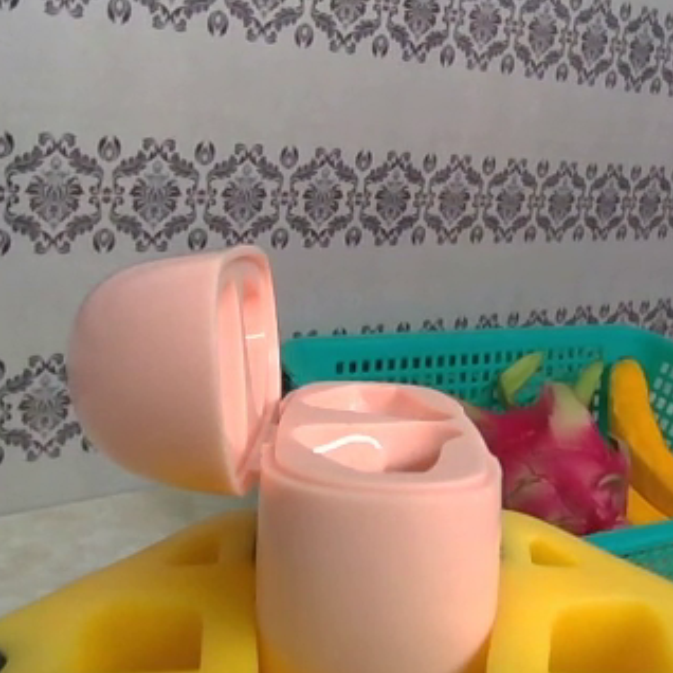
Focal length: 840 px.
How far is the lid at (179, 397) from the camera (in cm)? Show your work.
True size ≈ 2.1 cm
Edges: (160, 261), (193, 490)
Apparent size = √((193 - 160)² + (490 - 261)²) = 231 px
Depth = focal length × true size / apparent size = 840 × 2.1 / 231 = 7.6 cm
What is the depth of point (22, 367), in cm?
49.3
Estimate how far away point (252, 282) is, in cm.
9.1
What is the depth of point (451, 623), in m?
0.066
